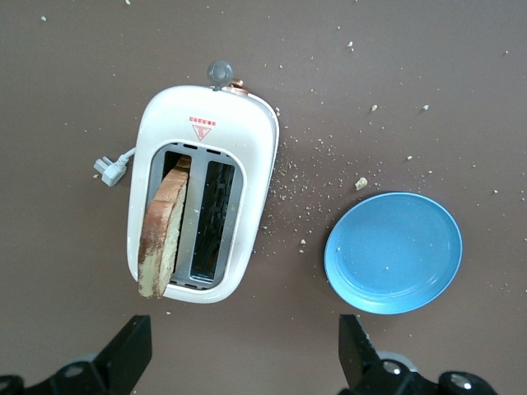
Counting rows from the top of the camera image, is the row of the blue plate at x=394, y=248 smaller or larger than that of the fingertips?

The row number is smaller for the blue plate at x=394, y=248.

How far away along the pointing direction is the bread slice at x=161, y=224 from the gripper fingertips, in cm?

8.3 centimeters ahead.

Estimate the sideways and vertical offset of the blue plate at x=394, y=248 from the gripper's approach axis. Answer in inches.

Shift 7.9 inches right and 1.5 inches down.

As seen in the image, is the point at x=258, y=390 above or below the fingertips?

The point at x=258, y=390 appears below the fingertips in the image.

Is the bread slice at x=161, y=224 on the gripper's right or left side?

Going by the photo, left.

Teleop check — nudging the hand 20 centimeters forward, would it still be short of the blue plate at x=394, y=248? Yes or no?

yes

